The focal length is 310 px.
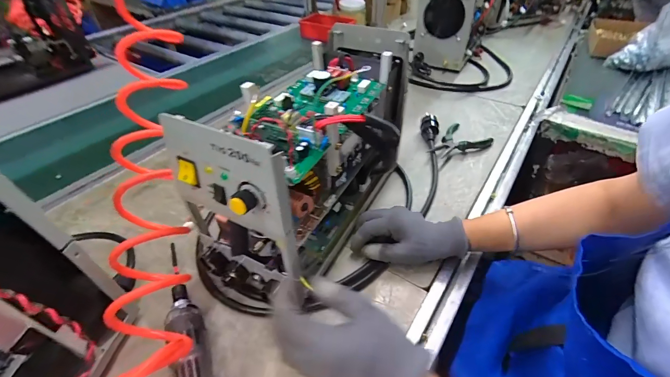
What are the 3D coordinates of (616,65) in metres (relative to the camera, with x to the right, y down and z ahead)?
(0.781, -0.341, 0.861)

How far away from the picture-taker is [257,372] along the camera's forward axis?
0.349 meters

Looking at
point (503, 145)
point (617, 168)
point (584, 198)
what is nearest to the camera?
point (584, 198)

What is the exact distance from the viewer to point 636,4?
1.191 meters

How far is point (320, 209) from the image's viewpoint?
1.292 ft

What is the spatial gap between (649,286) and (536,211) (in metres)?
0.168

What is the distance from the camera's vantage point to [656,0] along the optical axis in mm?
1178

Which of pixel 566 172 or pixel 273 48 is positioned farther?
pixel 273 48

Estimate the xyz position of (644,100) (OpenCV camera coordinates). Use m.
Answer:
(0.705, -0.201, 0.706)

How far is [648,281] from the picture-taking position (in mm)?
249

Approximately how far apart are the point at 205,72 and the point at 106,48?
384 mm

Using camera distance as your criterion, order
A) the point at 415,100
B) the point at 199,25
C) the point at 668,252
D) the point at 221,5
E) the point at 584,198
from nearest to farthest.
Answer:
the point at 668,252 < the point at 584,198 < the point at 415,100 < the point at 199,25 < the point at 221,5

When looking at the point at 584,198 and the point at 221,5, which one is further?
the point at 221,5

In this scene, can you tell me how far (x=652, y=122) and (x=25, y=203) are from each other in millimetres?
578

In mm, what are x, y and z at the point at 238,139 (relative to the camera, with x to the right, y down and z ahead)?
(-80, -40, 256)

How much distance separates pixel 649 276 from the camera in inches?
9.86

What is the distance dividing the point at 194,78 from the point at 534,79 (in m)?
1.081

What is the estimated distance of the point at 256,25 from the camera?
1432 millimetres

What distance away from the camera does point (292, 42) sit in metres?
1.178

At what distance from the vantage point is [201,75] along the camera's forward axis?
1.082 metres

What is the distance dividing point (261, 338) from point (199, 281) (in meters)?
0.122

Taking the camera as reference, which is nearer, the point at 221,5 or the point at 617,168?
the point at 617,168

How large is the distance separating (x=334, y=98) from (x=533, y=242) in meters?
0.318
